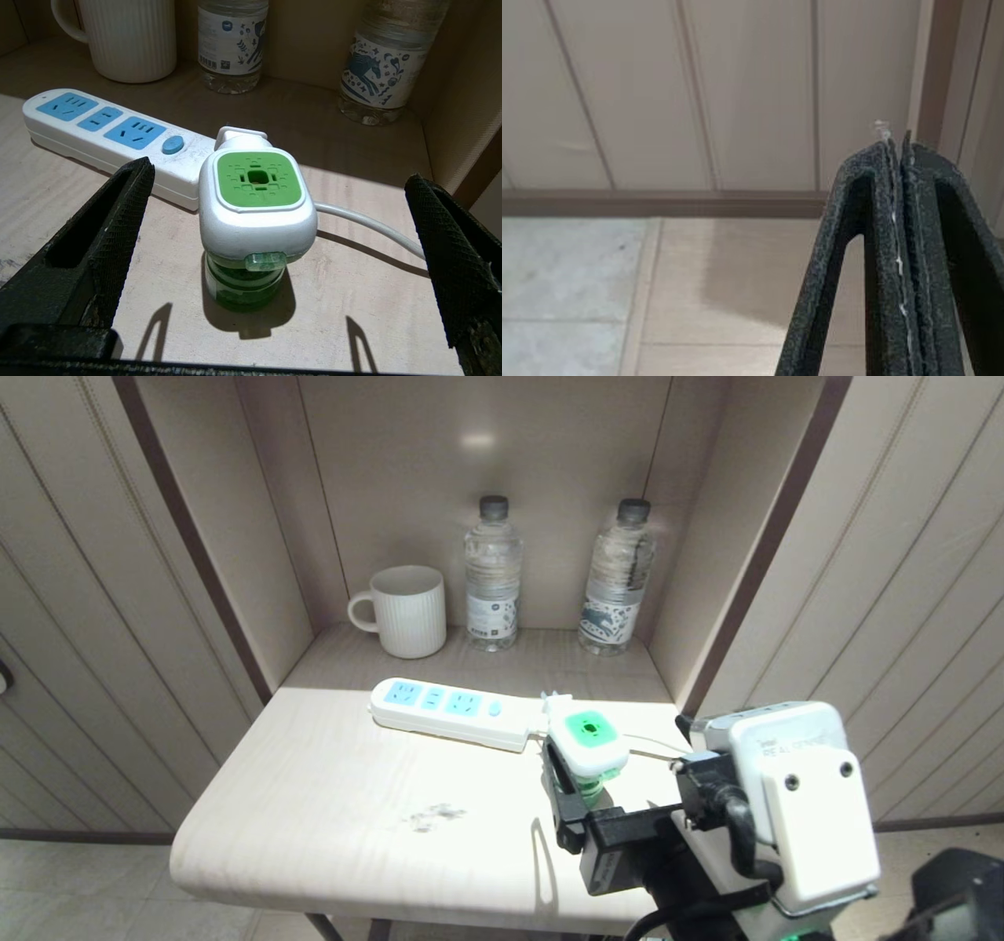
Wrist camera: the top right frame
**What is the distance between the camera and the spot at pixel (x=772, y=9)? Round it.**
About 75 centimetres.

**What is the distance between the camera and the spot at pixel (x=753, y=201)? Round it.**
About 102 centimetres.

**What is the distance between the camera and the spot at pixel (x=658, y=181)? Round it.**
About 101 centimetres.

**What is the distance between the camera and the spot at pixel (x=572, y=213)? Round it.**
About 106 centimetres.

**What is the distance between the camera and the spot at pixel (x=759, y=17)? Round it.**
About 76 centimetres.

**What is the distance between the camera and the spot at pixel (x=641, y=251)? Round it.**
About 102 centimetres.

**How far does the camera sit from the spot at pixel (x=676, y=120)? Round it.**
91 centimetres or so.

